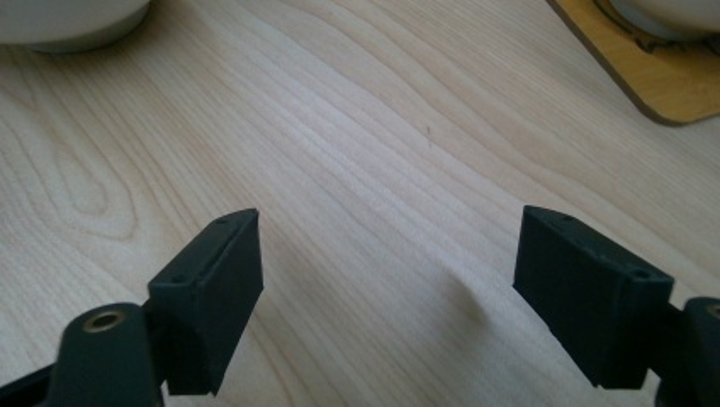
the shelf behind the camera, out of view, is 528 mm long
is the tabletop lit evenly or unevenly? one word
unevenly

Can you see whether the surface at (119, 251) or the coaster located at (654, 90) is farther from the camera? Use a full sentence.
From the camera's viewpoint, the farther of the surface at (119, 251) and the coaster located at (654, 90) is the coaster located at (654, 90).

I want to know how far the surface at (498, 336) is from the camera. (Unit: m) Round it. Tell me briefly.
The surface at (498, 336) sits 0.11 meters from the camera.

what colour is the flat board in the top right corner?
it's an orange-brown, wooden colour.

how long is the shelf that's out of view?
528 mm long

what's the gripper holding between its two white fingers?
the fingers are actually black, and there's nothing between them.

The surface at (700, 214) is less than 0.3 meters from camera, true? True or false?
True.

Estimate the distance from the camera to the spot located at (68, 21). (Unit: m) Round it. Use a full sentence.
The spot located at (68, 21) appears at a camera distance of 0.11 meters.

